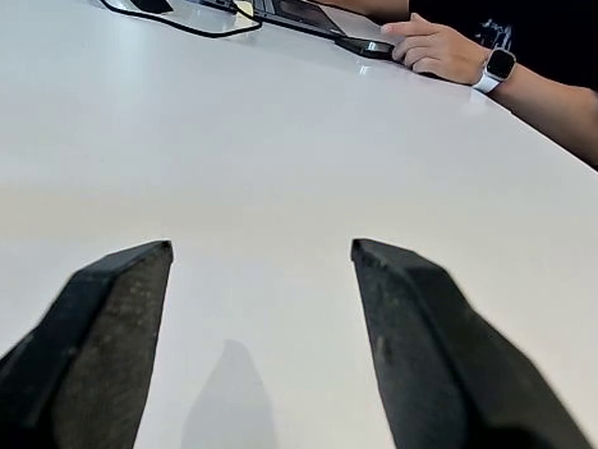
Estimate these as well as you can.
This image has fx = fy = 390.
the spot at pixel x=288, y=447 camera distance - 0.107 meters
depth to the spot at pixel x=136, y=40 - 0.343 meters
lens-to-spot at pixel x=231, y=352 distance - 0.125 meters
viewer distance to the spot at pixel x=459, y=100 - 0.532 meters
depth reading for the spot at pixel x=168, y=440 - 0.098 meters
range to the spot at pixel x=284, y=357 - 0.129 meters
